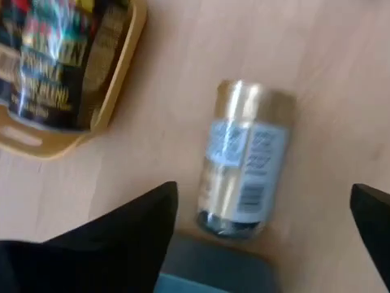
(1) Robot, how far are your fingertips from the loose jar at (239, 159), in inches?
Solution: 2.9
